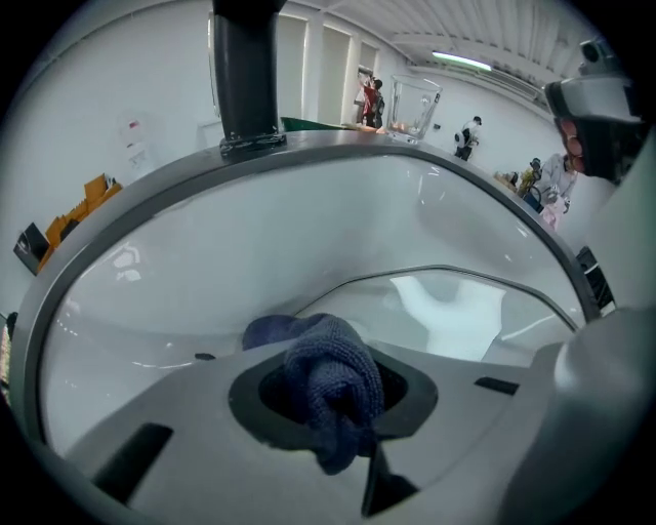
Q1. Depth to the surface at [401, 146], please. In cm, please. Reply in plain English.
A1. From the viewpoint of this photo, the surface at [401, 146] is 16cm away.

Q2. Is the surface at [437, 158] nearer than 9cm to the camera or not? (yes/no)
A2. No

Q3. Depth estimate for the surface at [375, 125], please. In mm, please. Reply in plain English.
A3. The surface at [375, 125] sits 2636mm from the camera.

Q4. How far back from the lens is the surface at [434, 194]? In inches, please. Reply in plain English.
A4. The camera is separated from the surface at [434, 194] by 8in.

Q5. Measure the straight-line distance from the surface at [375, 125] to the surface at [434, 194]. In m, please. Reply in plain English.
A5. Going straight from the surface at [375, 125] to the surface at [434, 194] covers 3.89m.

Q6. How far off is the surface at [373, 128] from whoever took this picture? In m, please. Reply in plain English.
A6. From the lens, the surface at [373, 128] is about 2.43m away.

